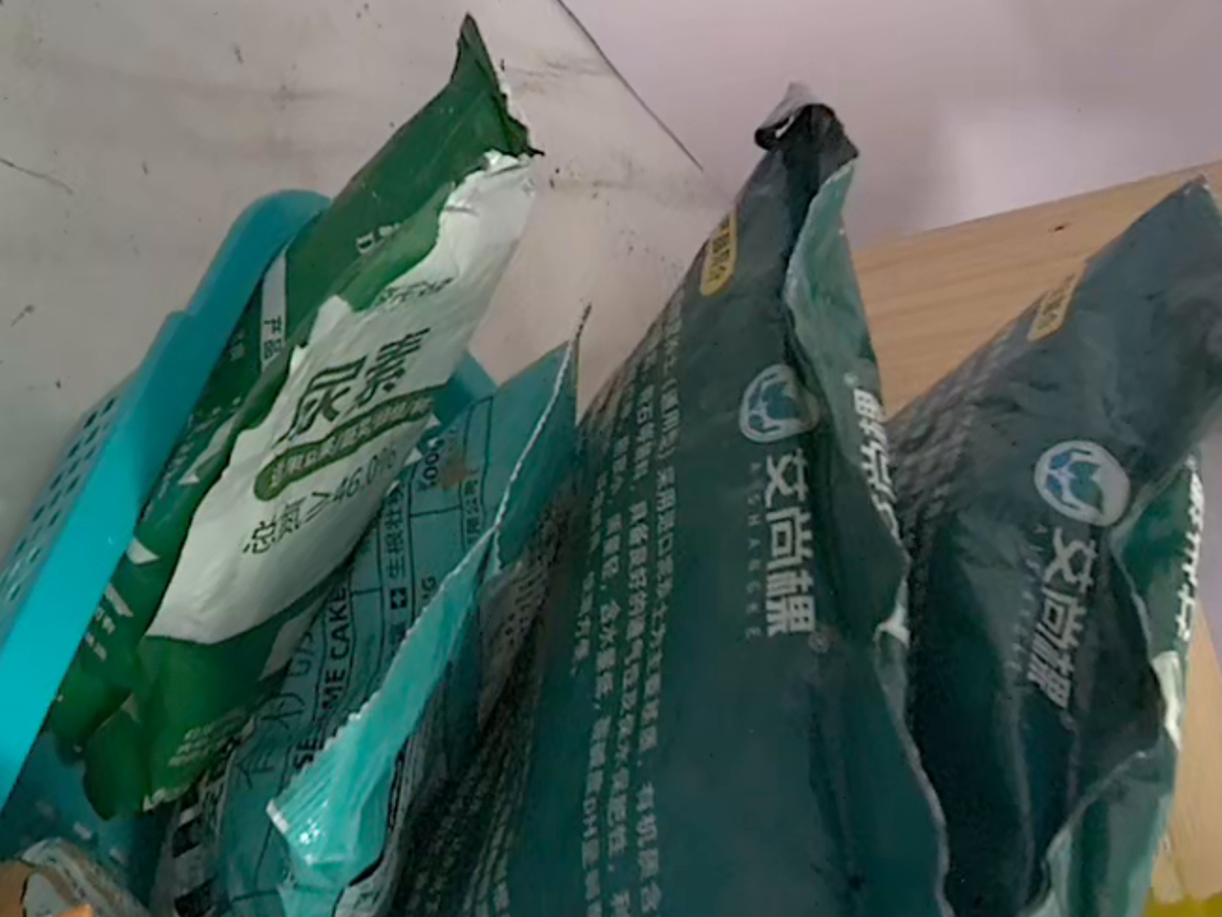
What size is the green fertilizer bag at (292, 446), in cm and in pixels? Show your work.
True span ≈ 21.7 cm
Opposite edges: (92, 802), (498, 82)
Span in pixels = √((498 - 92)² + (802 - 82)²) = 827 px
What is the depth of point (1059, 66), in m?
0.670
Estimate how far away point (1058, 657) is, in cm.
23.4
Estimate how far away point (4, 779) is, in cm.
24.5
